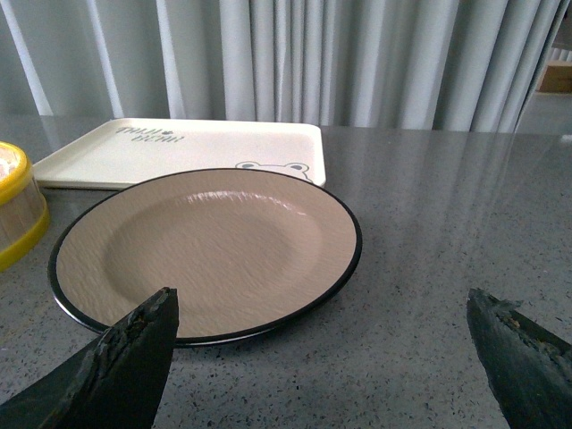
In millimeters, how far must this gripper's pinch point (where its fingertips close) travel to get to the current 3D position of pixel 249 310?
121

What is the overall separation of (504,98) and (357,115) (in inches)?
10.41

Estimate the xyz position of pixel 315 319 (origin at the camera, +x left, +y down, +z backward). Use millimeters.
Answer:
(-21, 73, -258)

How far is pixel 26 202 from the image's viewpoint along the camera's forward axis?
328 millimetres

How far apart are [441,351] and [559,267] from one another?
6.70 inches

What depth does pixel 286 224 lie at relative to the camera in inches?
12.73

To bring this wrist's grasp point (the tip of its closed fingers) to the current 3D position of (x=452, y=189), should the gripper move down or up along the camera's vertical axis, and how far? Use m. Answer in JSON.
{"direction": "up", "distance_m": 0.061}

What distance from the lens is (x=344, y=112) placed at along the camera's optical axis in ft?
2.307

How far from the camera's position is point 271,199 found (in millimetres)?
345

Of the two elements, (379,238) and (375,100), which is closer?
(379,238)

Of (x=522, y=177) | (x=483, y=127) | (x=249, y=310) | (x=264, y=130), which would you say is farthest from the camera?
(x=483, y=127)

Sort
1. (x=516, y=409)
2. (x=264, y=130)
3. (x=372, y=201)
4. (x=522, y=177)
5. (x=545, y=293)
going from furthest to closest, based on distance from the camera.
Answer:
(x=264, y=130), (x=522, y=177), (x=372, y=201), (x=545, y=293), (x=516, y=409)

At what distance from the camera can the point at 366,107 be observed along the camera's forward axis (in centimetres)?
67.6

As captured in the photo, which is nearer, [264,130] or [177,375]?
[177,375]

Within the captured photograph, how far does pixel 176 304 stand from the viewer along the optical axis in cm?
10.0

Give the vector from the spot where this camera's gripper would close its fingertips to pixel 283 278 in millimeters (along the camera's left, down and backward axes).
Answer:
(10, 21, -161)

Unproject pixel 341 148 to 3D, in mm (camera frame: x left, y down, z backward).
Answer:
(-92, -116, -591)

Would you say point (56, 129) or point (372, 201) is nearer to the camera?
point (372, 201)

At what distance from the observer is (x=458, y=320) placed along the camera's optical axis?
26.0 centimetres

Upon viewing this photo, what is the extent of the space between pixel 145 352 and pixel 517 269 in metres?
0.333

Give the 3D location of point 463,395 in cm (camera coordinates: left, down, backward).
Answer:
(-10.5, 10.5, -20.9)

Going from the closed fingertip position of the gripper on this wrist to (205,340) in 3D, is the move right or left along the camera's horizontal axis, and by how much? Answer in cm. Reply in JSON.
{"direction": "left", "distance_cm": 5.0}

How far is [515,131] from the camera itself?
680 millimetres

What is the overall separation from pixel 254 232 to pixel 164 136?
15.00 inches

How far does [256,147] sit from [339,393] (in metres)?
0.433

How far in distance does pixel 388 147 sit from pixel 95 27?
0.552 meters

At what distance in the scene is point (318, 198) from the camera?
12.79 inches
